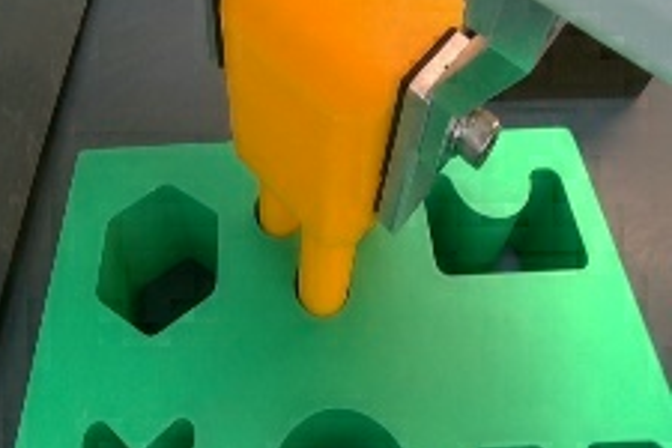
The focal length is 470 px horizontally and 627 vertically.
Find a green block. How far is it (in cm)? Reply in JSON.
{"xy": [536, 395], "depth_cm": 16.1}
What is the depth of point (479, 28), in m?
0.095
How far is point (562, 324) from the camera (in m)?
0.172
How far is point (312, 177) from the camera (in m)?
0.130
